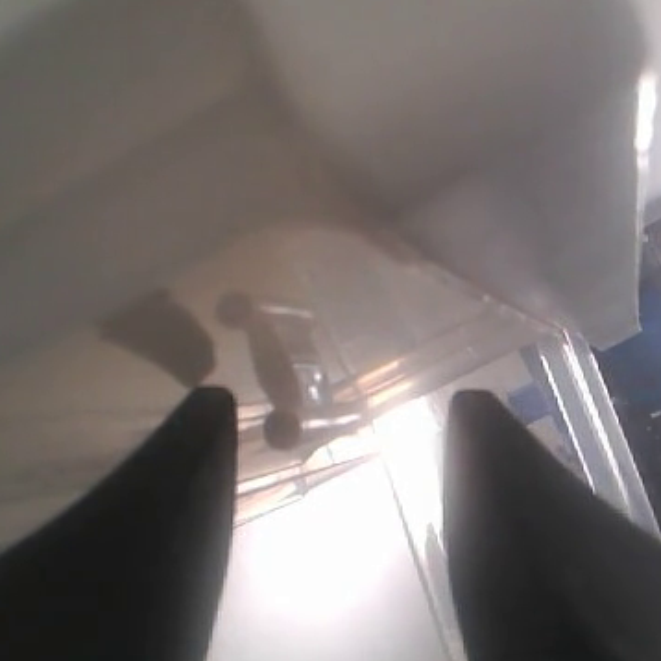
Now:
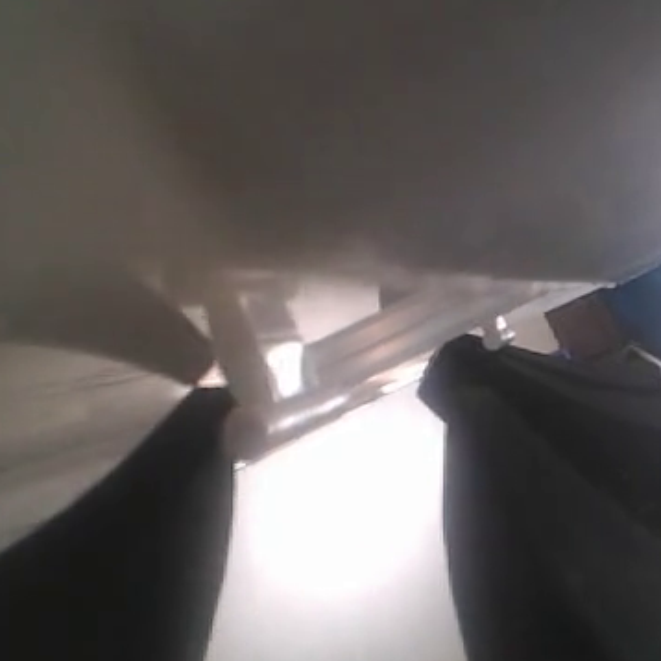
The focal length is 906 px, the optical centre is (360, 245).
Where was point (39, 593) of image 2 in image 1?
on the gripper
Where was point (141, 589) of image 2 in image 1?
on the gripper
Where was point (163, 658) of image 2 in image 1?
on the gripper
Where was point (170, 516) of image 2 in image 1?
on the gripper
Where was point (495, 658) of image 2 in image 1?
on the gripper
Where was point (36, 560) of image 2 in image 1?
on the gripper
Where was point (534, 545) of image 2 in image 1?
on the gripper
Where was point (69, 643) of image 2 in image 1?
on the gripper
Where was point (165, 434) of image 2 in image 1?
on the gripper
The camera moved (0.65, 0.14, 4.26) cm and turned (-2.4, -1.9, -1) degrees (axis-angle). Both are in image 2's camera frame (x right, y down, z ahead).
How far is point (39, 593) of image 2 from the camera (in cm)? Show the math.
In image 1: it moves with the camera, so can't triangulate
Depth ≈ 6.7 cm
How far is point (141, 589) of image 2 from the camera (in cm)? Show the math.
In image 1: it moves with the camera, so can't triangulate
Depth ≈ 7.3 cm
